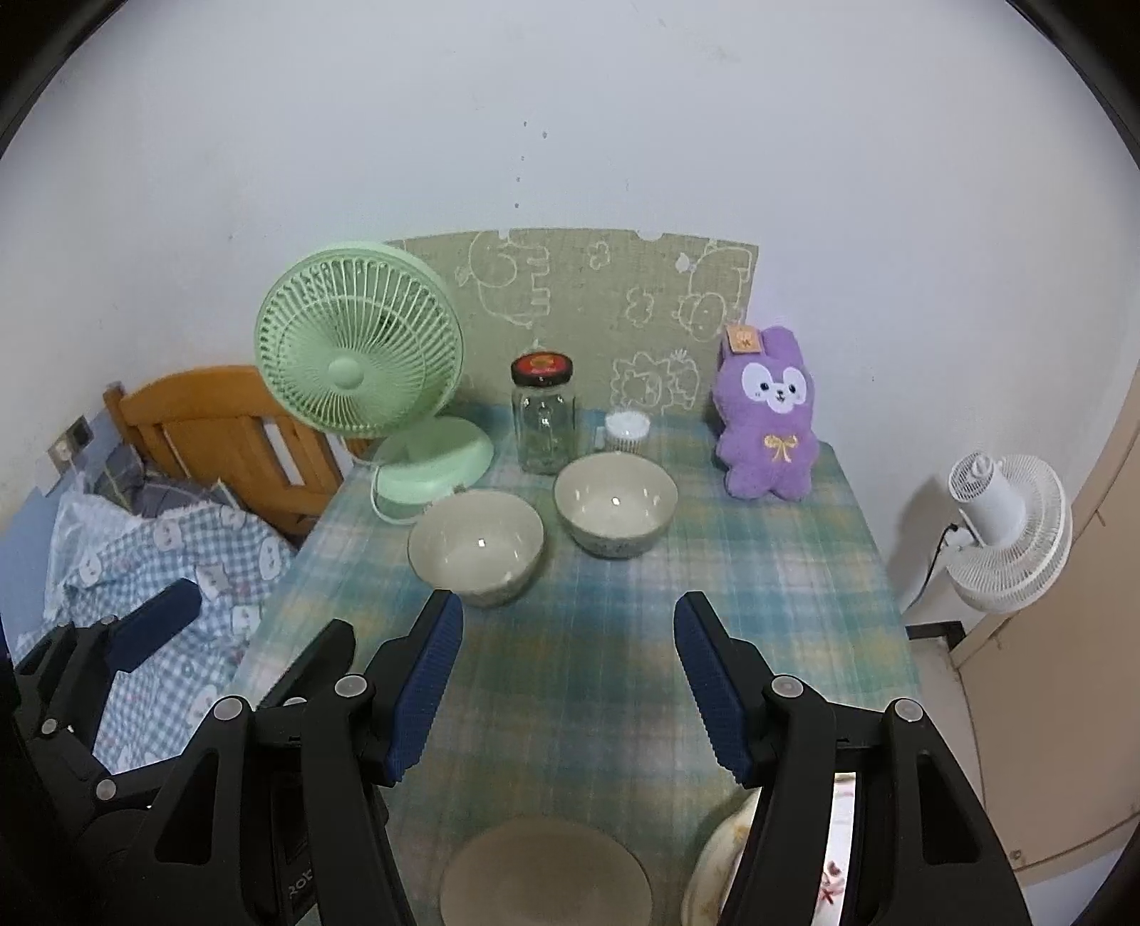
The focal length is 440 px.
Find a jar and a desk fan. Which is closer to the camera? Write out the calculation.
Jar: at (544, 415), depth ≈ 48.5 cm
Desk fan: at (359, 352), depth ≈ 34.2 cm
Comparison: 34.2 < 48.5
Closer: desk fan
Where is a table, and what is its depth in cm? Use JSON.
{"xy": [784, 627], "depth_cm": 38.0}
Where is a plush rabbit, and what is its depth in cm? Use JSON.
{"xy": [770, 417], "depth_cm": 47.7}
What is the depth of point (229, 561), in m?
0.71
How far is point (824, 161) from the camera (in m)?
0.35
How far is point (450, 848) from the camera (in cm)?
24.1
